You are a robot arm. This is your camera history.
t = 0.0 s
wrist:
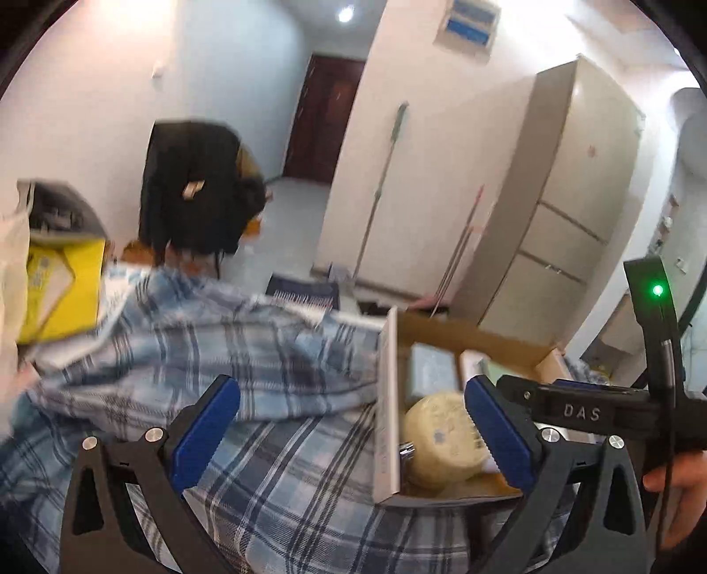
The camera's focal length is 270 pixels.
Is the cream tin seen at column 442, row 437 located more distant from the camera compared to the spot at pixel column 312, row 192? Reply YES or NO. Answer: NO.
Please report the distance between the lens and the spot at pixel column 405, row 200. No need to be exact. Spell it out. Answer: One hundred forty-five centimetres.
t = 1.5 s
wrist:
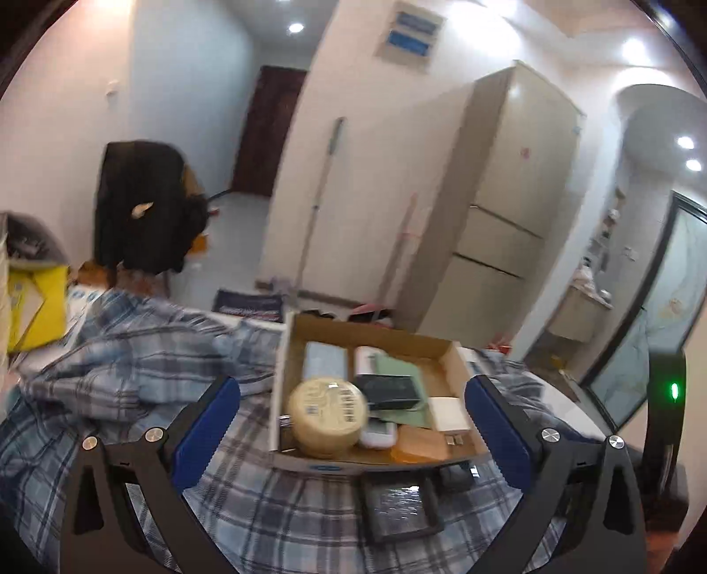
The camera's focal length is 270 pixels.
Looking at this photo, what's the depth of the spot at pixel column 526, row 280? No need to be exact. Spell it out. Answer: One hundred thirty centimetres.
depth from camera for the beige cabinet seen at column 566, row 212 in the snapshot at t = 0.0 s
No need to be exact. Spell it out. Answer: Eighty-nine centimetres.
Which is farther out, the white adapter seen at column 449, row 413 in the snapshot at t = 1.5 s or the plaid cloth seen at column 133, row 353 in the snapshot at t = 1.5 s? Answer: The white adapter.
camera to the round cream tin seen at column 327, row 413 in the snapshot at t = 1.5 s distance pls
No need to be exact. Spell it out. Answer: Twenty-one centimetres.
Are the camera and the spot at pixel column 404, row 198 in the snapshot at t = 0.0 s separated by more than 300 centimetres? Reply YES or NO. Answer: NO.
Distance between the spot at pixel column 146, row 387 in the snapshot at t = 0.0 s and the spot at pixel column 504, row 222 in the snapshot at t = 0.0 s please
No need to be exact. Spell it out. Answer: One hundred fifty centimetres.
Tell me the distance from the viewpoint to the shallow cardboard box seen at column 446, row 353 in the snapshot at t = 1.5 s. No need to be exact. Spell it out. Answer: Thirty-eight centimetres.
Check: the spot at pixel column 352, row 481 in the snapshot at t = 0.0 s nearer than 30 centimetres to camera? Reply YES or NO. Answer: YES.
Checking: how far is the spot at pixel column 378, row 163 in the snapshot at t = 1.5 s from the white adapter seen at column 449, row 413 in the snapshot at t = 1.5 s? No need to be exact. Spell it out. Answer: One hundred forty-five centimetres.
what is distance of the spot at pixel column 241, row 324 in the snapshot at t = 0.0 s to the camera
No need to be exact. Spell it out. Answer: Twenty-two centimetres.
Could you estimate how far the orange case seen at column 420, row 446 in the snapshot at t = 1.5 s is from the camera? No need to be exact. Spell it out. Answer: Twenty-four centimetres.
